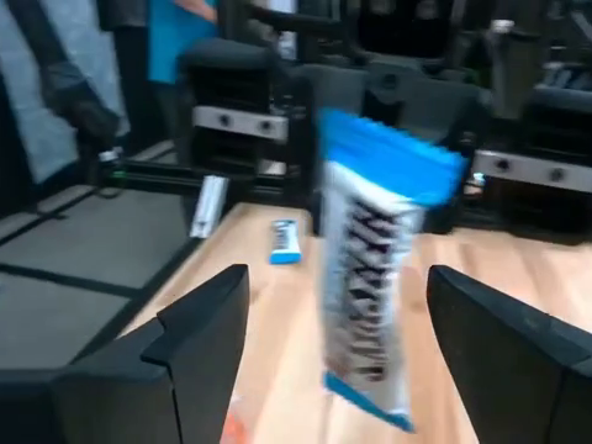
Compare the depth of the bar seen at (378, 252) and the surface at (111, 52); which is closer to the camera? bar seen at (378, 252)
Pick the nearer of the surface at (180, 405) and the surface at (250, 312). surface at (180, 405)
Which is closer to the camera if you compare the surface at (62, 407) and the surface at (545, 289)? surface at (62, 407)
Distance from the bar seen at (378, 252) to the surface at (250, 312) in mm? Leave out the unit. 301
